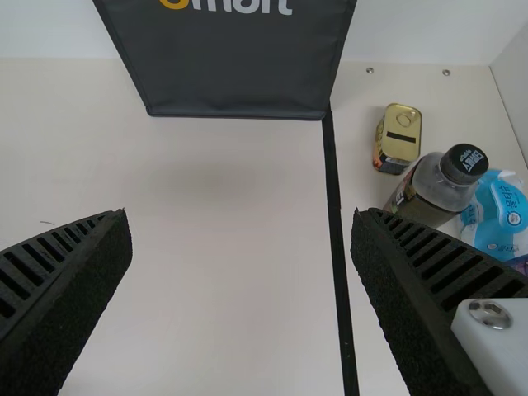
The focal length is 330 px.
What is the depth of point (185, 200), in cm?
47.9
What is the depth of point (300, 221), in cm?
46.8
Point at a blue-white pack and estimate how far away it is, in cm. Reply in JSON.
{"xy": [493, 222], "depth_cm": 41.3}
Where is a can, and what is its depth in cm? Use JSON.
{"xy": [398, 131], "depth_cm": 48.1}
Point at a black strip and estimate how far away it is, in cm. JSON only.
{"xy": [349, 367], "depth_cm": 38.9}
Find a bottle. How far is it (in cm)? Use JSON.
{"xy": [435, 191], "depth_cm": 34.5}
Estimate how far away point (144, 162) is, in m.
0.51
